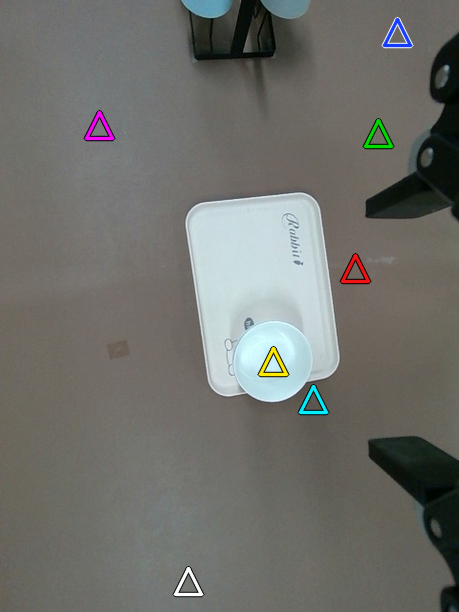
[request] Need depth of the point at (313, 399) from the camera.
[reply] about 615 mm
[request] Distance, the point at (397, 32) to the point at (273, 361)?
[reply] about 596 mm
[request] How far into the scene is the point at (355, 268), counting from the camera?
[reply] about 623 mm
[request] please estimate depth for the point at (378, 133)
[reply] about 625 mm
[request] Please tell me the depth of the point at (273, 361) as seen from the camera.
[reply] about 586 mm
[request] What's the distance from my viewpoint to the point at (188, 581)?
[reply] about 589 mm
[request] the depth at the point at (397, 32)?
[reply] about 627 mm
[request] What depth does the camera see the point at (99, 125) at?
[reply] about 557 mm
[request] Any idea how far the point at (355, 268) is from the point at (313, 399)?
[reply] about 230 mm
